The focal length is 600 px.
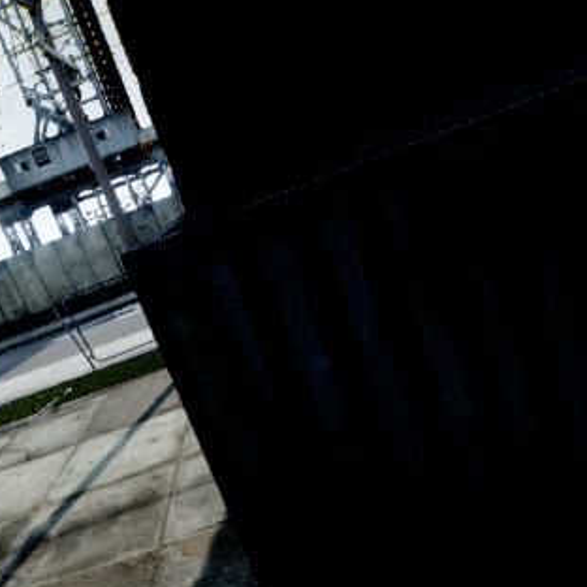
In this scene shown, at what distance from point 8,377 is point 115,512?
14002 millimetres

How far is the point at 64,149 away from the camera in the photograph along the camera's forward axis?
2978 centimetres

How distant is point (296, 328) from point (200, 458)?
17.3 feet

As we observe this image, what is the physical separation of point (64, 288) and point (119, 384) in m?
16.7

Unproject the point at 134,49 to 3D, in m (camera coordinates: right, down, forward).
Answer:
(-1.33, -1.99, 5.06)

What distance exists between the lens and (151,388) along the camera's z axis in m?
11.4

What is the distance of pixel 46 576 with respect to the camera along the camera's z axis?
19.7 feet

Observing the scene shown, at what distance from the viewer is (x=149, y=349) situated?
14.8 meters

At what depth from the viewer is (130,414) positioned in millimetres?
10284

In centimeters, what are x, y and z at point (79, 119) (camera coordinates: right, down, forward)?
(-378, -301, 1057)

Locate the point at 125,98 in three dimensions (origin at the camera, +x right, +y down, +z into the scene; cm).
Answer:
(-1023, -1152, 3648)

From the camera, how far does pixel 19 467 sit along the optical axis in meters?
9.55

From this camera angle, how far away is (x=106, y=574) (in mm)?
5680

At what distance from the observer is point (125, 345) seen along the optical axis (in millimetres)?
16304

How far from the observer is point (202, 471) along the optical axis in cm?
724
